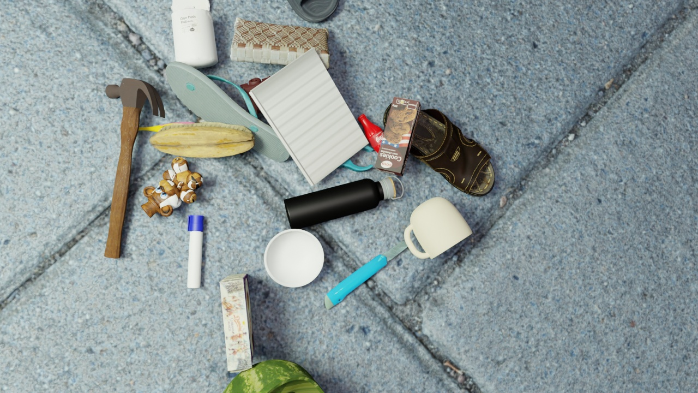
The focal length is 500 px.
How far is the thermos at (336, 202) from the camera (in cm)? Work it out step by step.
Edge pixels: (287, 215), (402, 185)
Actual size parallel to the image plane ≈ 22.9 cm
Apparent size = sqrt((402 - 287)^2 + (215 - 185)^2) = 119 px
Depth = focal length * actual size / apparent size = 500 * 22.9 / 119 = 96.2 cm
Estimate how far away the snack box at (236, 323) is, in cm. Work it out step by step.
Edge pixels: (232, 275), (242, 371)
Actual size parallel to the image plane ≈ 16.8 cm
Apparent size = sqrt((242 - 232)^2 + (371 - 275)^2) = 97 px
Depth = focal length * actual size / apparent size = 500 * 16.8 / 97 = 86.6 cm
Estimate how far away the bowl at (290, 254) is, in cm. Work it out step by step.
Edge pixels: (263, 258), (324, 258)
Actual size parallel to the image plane ≈ 11.5 cm
Apparent size = 324 - 263 = 61 px
Depth = focal length * actual size / apparent size = 500 * 11.5 / 61 = 94.3 cm
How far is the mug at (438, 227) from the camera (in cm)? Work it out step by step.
Edge pixels: (406, 244), (458, 211)
Actual size parallel to the image plane ≈ 12.0 cm
Apparent size = sqrt((458 - 406)^2 + (244 - 211)^2) = 62 px
Depth = focal length * actual size / apparent size = 500 * 12.0 / 62 = 96.8 cm
